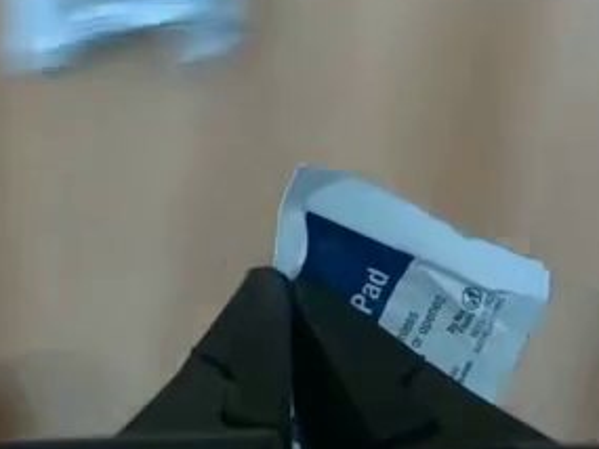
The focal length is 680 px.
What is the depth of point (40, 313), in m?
0.146
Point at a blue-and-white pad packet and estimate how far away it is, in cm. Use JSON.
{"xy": [444, 286], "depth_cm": 10.8}
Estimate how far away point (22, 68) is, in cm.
13.6
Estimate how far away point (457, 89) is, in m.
0.160
